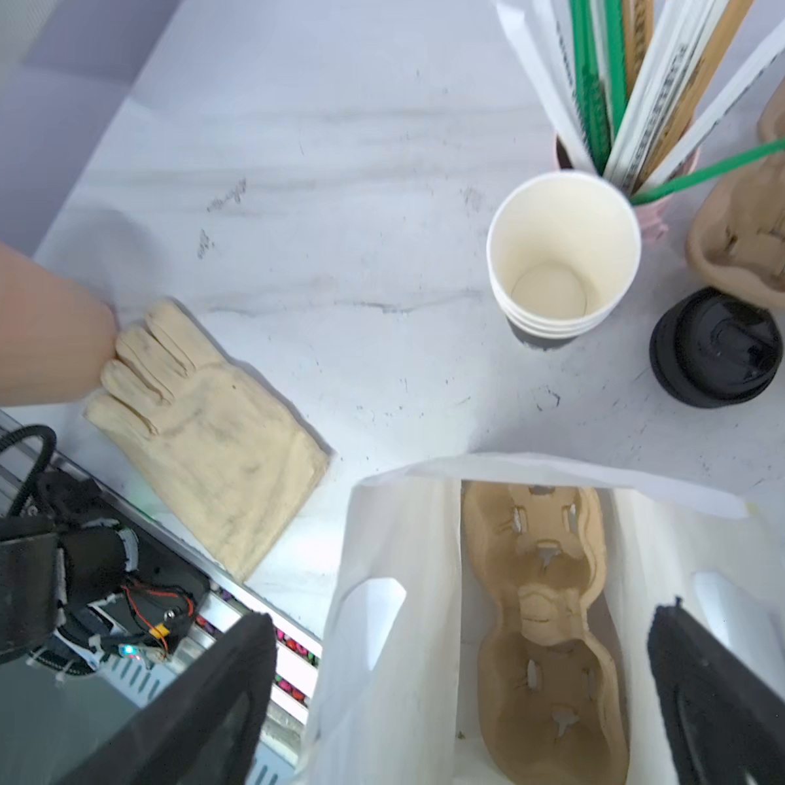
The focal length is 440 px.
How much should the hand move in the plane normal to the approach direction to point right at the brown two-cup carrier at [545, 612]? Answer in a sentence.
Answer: To line the gripper up with the brown two-cup carrier at [545, 612] in its own frame, it should move 64 mm right and 206 mm down.
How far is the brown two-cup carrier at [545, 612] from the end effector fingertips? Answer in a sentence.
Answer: The fingertips are 271 mm from the brown two-cup carrier at [545, 612].
